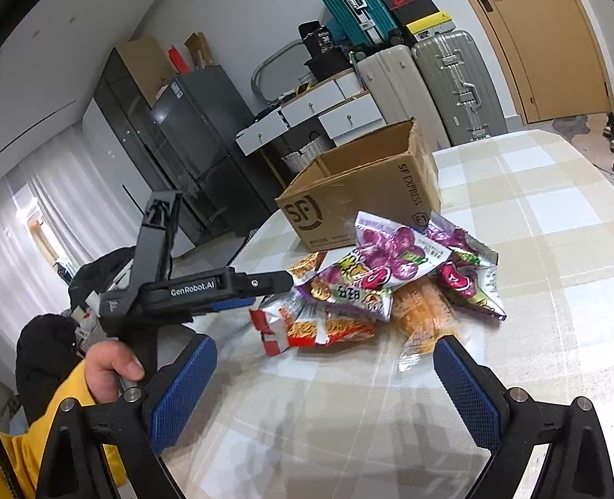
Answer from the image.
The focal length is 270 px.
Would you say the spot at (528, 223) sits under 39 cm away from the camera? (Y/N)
Y.
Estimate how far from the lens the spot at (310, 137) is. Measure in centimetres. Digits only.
200.3
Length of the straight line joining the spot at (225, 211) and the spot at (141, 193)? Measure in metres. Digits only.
1.450
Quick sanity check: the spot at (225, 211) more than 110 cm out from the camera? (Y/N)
Y.
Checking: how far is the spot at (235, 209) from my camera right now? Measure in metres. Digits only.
2.494
